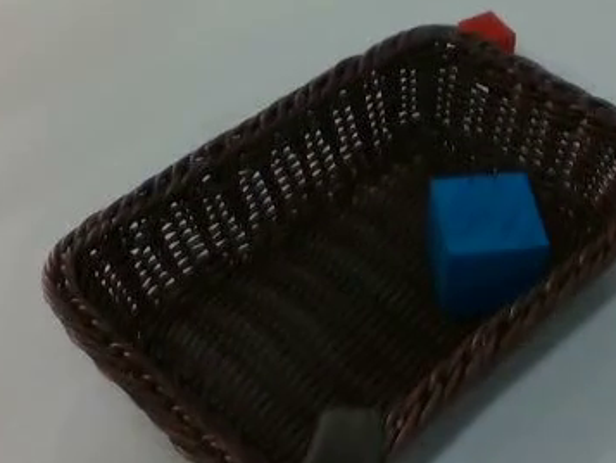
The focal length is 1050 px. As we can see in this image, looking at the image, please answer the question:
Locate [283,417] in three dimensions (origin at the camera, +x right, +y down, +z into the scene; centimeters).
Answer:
(-1.1, 8.7, 49.9)

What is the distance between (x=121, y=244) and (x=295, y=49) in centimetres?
25.3

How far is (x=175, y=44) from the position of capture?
728mm

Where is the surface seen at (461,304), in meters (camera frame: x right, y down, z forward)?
(0.077, 0.037, 0.525)

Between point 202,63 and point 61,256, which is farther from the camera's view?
point 202,63

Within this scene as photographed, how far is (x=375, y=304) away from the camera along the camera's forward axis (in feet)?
1.788

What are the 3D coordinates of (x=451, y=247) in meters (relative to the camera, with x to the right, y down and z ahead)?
(0.068, 0.008, 0.498)

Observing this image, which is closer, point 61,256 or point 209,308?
point 61,256

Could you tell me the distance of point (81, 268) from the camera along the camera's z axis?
50.2 centimetres

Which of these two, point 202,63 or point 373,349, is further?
point 202,63

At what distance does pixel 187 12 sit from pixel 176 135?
13.5cm

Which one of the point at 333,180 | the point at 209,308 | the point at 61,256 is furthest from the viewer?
the point at 333,180

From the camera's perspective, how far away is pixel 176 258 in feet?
1.795

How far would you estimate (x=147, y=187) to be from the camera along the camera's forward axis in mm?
529

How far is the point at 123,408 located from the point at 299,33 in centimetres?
32.2

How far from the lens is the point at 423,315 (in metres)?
0.538

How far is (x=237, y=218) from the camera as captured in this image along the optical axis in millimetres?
565

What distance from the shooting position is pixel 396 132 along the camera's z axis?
625 mm

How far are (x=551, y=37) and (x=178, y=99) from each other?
0.852 feet

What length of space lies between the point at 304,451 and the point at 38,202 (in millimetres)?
238

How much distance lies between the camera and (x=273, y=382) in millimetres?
513

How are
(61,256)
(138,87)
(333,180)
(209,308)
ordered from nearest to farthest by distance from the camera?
(61,256), (209,308), (333,180), (138,87)

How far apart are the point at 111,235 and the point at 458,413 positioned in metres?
0.189
